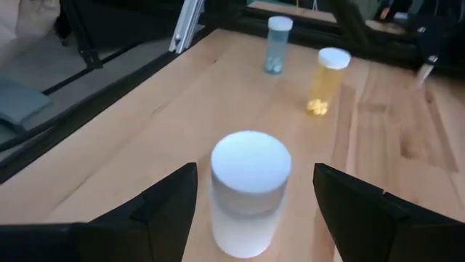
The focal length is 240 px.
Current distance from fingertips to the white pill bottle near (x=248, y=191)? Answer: The white pill bottle near (x=248, y=191) lies roughly 2.0 cm from the fingertips.
